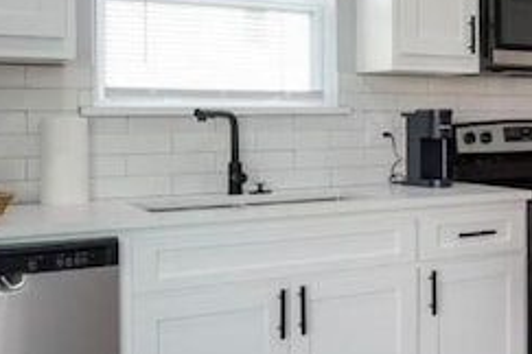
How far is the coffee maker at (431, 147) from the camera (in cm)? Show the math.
Edge pixels: (428, 109), (429, 186)
Physical size: about 31.6 cm
Size in pixels = sqrt((429 - 428)^2 + (186 - 109)^2) = 77 px
Focal length: about 790 px
Depth = focal length * physical size / size in pixels = 790 * 31.6 / 77 = 324.2 cm
